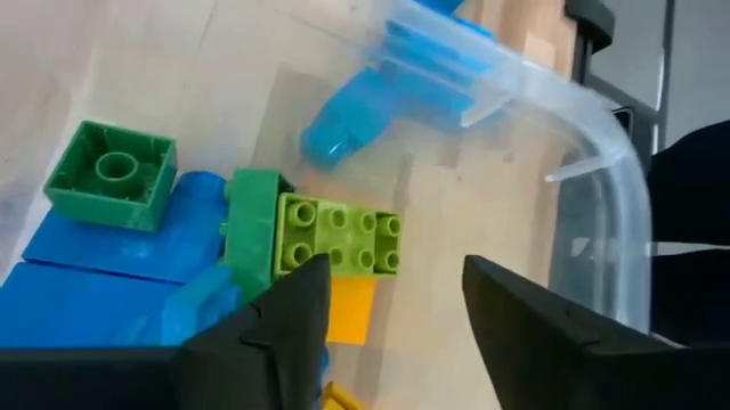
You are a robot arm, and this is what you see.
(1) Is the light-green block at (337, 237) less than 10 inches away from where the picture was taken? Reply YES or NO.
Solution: YES.
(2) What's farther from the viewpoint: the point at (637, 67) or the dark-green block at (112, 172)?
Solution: The point at (637, 67).
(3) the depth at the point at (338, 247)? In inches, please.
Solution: Around 6 inches.
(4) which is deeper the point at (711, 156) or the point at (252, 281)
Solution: The point at (711, 156).
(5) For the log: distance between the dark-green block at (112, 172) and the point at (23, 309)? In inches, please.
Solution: Around 2 inches.
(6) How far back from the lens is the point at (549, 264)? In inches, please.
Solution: Around 11 inches.
